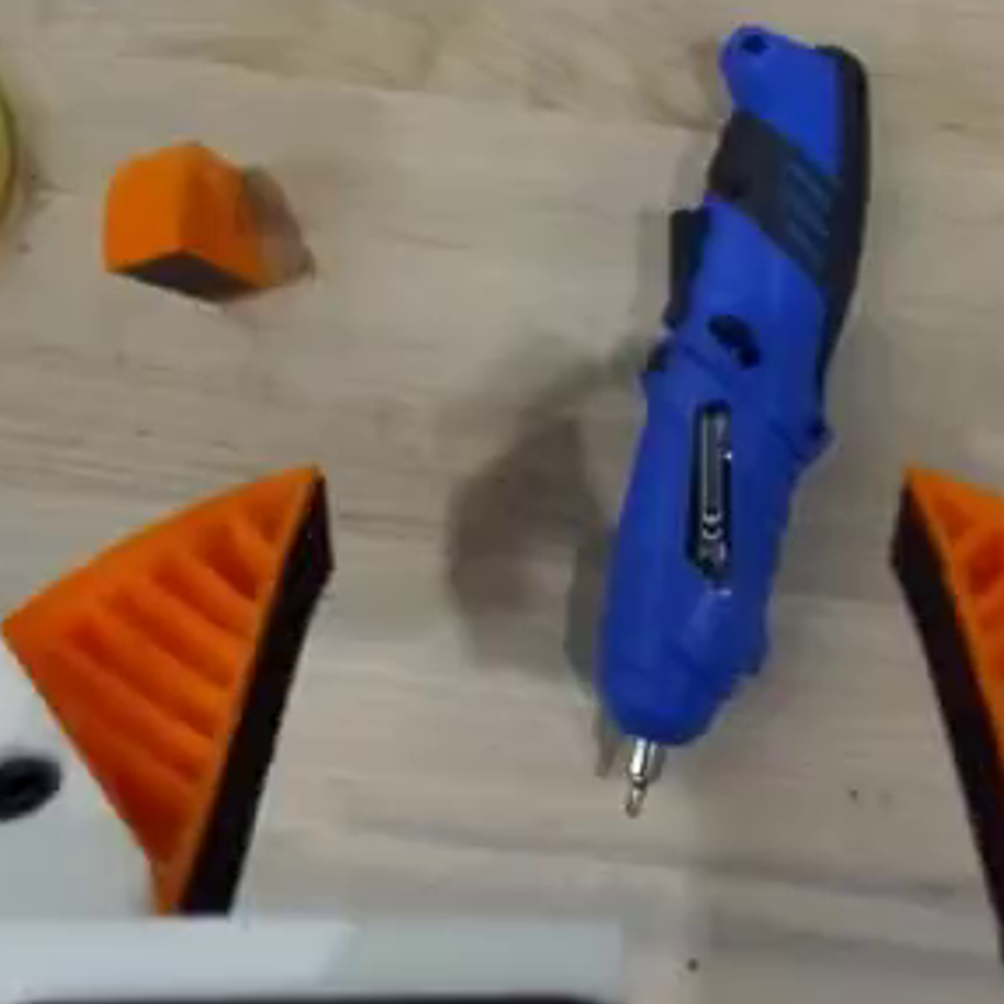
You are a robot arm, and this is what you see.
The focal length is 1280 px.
### Compared to 0.03 metres, is the screwdriver at (x=739, y=390) wider? Reply YES or NO.
YES

### How long do you think the screwdriver at (x=739, y=390) is?
0.201 metres

### From the camera, how far is the screwdriver at (x=739, y=390)?
0.355 metres

